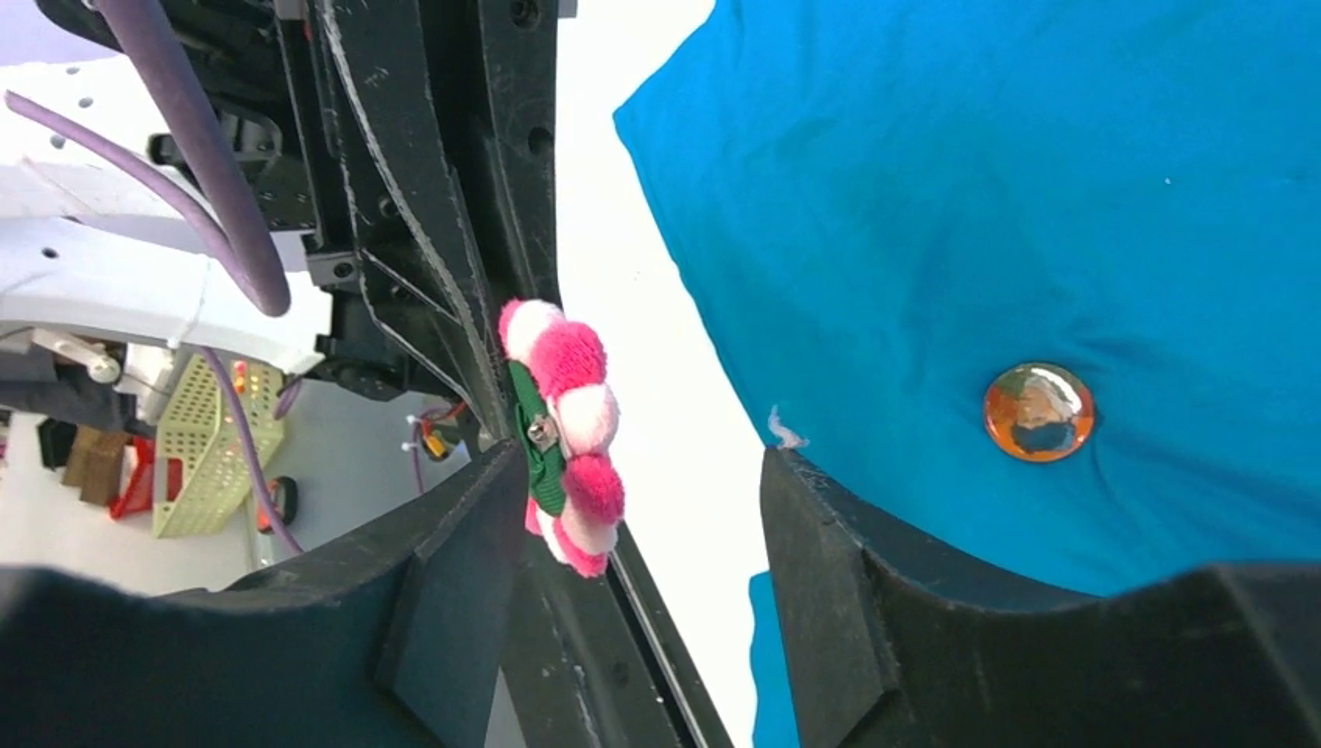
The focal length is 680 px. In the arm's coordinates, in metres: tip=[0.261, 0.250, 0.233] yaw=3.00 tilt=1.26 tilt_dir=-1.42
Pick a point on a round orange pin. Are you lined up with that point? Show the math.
Round orange pin: pixel (1038, 398)
Going straight down, the gripper lands at: (642, 455)
Offset right in the picture ≈ 0.034 m
Offset up in the picture ≈ 0.046 m
Picture right, in the arm's axes = (cos(yaw), sin(yaw)) = (cos(3.00), sin(3.00)) = (-0.990, 0.141)
Picture up, in the arm's axes = (-sin(yaw), cos(yaw)) = (-0.141, -0.990)
Move = offset right * picture right + offset up * picture up = 0.034 * (-0.990, 0.141) + 0.046 * (-0.141, -0.990) = (-0.040, -0.041) m
New position = tip + move = (0.261, 0.250) + (-0.040, -0.041) = (0.221, 0.209) m
Length of the move = sqrt((-0.040)^2 + (-0.041)^2) = 0.057 m
Lined up (within 0.02 m)? 0.057 >= 0.02, so no
